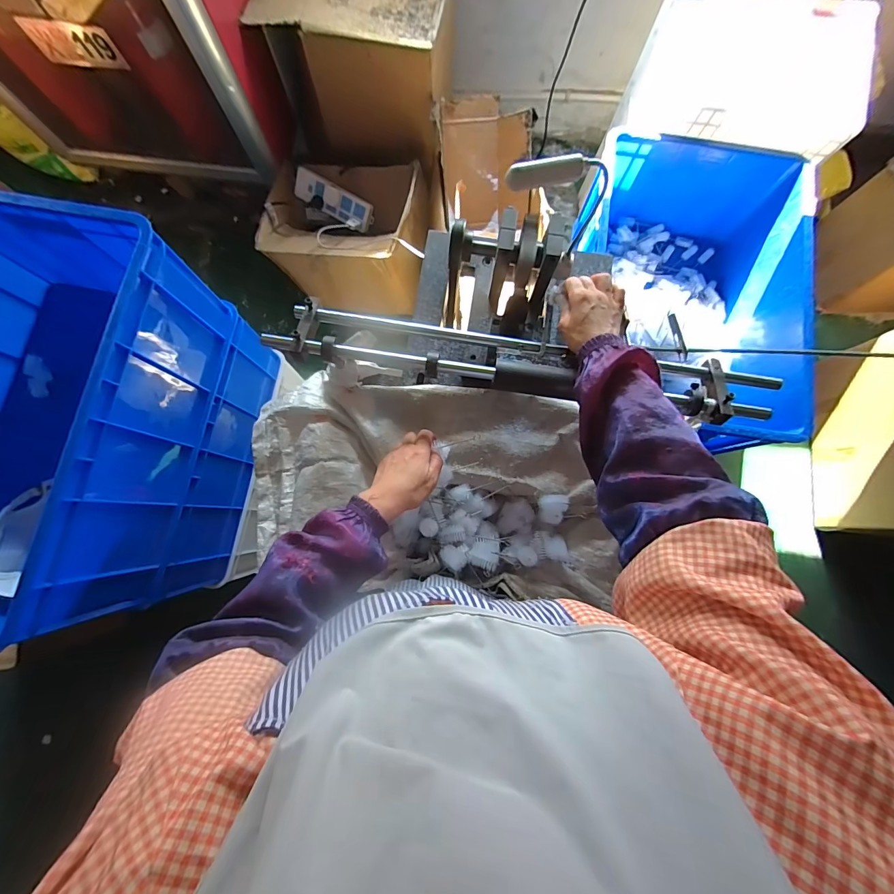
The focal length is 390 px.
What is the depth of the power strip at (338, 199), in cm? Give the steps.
Edges: (295, 179), (372, 223)
True size ≈ 25.6 cm
Size in pixels = sqrt((372 - 295)^2 + (223 - 179)^2) = 89 px
Depth = focal length * true size / size in pixels = 390 * 25.6 / 89 = 112.2 cm
